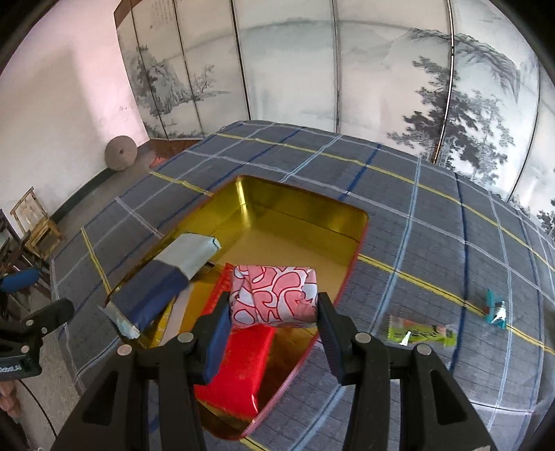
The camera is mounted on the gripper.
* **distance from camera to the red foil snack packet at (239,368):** 4.3 in
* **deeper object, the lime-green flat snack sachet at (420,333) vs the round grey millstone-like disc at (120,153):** The round grey millstone-like disc
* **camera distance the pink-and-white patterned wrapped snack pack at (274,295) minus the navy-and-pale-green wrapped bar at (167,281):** -1.7 in
